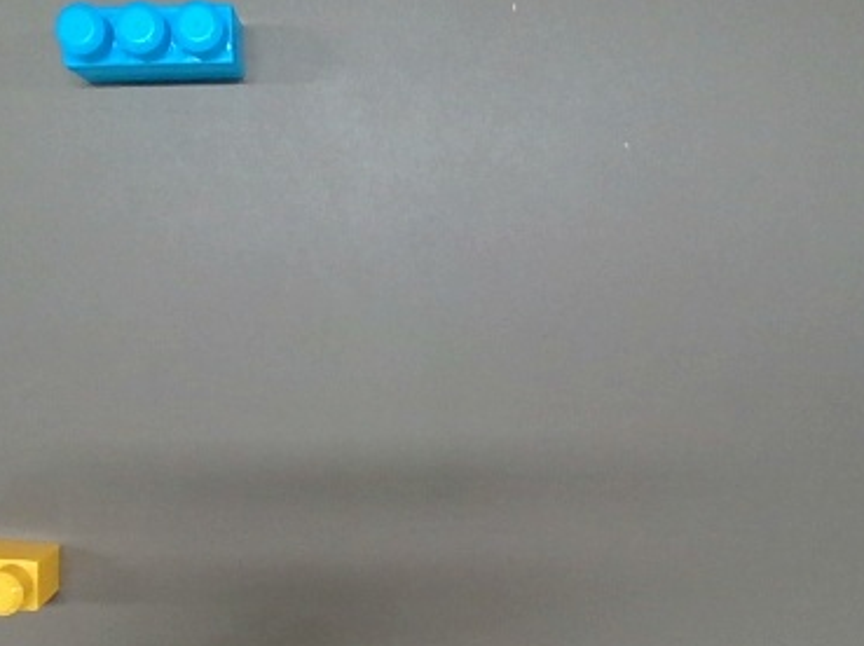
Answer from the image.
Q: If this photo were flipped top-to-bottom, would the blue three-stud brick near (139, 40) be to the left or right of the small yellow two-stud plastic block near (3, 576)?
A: right
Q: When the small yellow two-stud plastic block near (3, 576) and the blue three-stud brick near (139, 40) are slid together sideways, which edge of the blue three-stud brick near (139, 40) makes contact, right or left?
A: left
